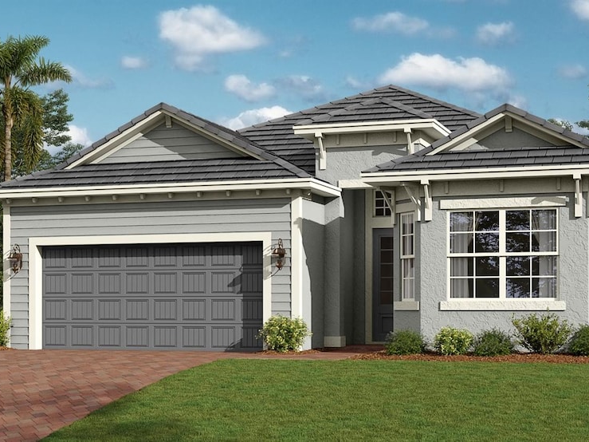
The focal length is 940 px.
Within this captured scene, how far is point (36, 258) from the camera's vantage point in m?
20.0

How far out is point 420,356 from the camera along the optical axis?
16455mm

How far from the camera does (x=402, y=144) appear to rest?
19.7 metres

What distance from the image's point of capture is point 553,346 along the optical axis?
16.2m

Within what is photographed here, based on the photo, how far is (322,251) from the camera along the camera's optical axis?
64.8 feet

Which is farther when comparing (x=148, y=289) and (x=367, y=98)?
(x=367, y=98)

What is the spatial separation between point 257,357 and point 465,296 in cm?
394

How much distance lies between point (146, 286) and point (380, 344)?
5.15m

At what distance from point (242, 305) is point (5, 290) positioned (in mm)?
5220

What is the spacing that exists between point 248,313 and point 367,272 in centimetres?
322

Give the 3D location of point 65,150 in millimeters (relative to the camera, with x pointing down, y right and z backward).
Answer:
(-4476, -14501, -60289)

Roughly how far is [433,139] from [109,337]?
317 inches

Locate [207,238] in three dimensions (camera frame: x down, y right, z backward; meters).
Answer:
(0.36, -1.74, -18.90)

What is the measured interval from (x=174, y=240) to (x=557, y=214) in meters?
7.57

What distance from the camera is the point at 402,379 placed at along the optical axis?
13418 mm

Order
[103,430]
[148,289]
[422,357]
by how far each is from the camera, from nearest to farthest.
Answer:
1. [103,430]
2. [422,357]
3. [148,289]

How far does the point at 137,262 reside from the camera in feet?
64.1

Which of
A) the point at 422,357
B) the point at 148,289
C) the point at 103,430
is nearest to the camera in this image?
the point at 103,430

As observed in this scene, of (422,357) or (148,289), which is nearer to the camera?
(422,357)

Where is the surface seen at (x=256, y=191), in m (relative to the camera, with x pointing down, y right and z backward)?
(-0.57, -0.75, -18.58)

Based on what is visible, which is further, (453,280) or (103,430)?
(453,280)

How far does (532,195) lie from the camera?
16.7 metres

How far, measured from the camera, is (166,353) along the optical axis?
18.4 meters
